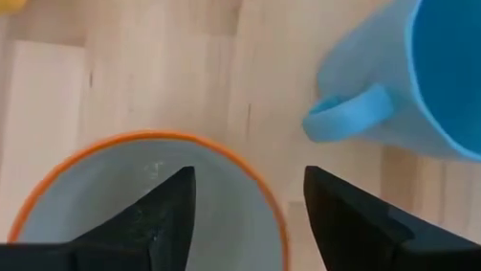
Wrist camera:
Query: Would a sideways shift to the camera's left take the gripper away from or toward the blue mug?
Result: away from
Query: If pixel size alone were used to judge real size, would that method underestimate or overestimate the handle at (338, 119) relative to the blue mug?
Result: overestimate
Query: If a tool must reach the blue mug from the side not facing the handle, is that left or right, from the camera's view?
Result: right
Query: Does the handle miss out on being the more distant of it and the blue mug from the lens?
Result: yes
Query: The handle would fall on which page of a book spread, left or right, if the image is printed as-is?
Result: right
